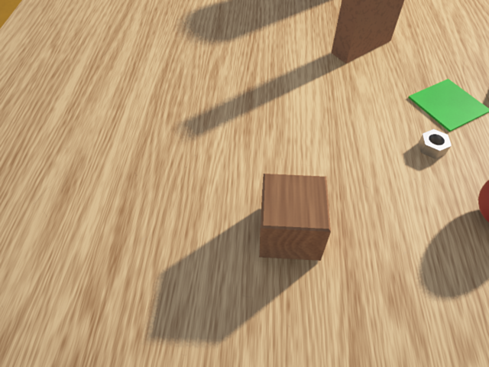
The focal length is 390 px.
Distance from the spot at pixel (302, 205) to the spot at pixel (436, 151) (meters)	0.136
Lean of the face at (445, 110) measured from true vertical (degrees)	90
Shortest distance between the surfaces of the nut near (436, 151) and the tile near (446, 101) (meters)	0.016
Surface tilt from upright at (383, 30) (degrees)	0
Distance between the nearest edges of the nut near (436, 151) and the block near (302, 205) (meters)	0.102
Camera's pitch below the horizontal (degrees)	53
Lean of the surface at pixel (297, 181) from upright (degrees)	90
